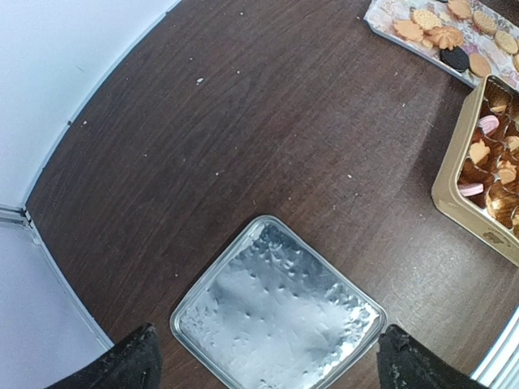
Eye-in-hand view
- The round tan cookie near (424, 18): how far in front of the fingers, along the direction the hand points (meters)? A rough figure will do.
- 0.32 meters.
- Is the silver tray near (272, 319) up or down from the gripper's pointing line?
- Down.
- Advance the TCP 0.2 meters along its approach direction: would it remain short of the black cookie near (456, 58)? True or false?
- True.
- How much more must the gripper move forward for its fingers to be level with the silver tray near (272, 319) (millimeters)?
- 140 millimeters.
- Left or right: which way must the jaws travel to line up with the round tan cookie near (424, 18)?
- Right.
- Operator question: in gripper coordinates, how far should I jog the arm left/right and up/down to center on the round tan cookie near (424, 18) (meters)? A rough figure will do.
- Right 0.23 meters, up 0.21 meters.
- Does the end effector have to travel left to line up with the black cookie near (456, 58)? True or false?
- False.
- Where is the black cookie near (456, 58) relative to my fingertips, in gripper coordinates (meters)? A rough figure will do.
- Right 0.26 meters, up 0.15 meters, forward 0.27 meters.
